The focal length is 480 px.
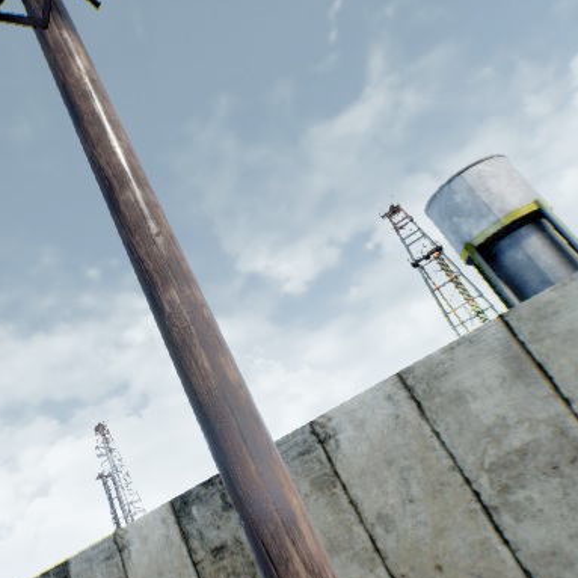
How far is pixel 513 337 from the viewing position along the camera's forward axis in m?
5.35

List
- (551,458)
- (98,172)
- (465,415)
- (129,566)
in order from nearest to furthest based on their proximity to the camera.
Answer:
1. (98,172)
2. (551,458)
3. (465,415)
4. (129,566)

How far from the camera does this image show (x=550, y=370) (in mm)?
5163

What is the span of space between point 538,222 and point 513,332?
1952cm

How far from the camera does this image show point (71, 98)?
7.19ft

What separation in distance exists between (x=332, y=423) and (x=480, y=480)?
1620 millimetres

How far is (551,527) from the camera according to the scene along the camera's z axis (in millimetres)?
4897

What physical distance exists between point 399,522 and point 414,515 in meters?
0.19

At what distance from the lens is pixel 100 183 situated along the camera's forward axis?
2025mm

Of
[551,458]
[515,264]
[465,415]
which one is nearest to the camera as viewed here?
[551,458]

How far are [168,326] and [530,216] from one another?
23527mm

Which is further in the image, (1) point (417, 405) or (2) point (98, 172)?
(1) point (417, 405)

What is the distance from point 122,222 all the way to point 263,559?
1334mm

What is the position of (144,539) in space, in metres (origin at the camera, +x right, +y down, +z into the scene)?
(-2.14, 3.67, 6.67)

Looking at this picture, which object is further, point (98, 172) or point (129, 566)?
point (129, 566)

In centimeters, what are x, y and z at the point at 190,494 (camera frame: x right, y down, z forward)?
(-140, 288, 650)

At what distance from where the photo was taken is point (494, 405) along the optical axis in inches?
208

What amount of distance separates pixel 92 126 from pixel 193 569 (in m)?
6.18

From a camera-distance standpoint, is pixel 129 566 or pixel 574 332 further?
pixel 129 566

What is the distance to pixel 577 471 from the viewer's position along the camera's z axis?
491cm

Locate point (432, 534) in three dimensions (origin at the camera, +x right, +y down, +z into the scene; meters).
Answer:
(1.46, 2.60, 5.26)

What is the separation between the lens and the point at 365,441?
5712 mm

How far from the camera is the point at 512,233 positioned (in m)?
22.6
